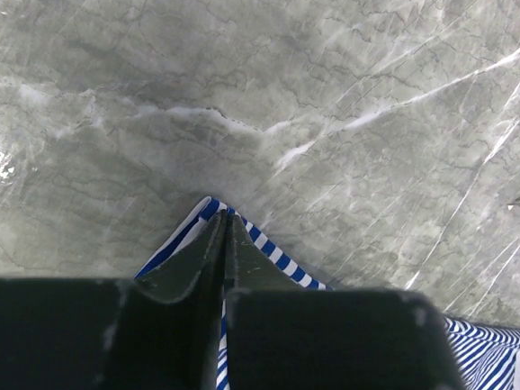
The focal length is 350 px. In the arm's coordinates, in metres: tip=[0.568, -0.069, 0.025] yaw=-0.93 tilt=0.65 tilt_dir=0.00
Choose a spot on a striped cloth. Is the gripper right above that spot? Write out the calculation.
Striped cloth: pixel (485, 349)
Spot straight below the gripper: (221, 214)
Error right in the image ≈ 0.245 m
Error up in the image ≈ -0.180 m
Image right, in the arm's axes = (cos(yaw), sin(yaw)) = (cos(-0.93), sin(-0.93)) = (0.598, -0.802)
Image up, in the arm's axes = (-sin(yaw), cos(yaw)) = (0.802, 0.598)
Move = error right * image right + error up * image up = 0.245 * (0.598, -0.802) + (-0.180) * (0.802, 0.598) = (0.002, -0.304) m
New position = tip + move = (0.568, -0.069) + (0.002, -0.304) = (0.570, -0.373) m
Length of the move = sqrt(0.002^2 + (-0.304)^2) = 0.304 m
Lined up (within 0.02 m)? 0.304 >= 0.02, so no
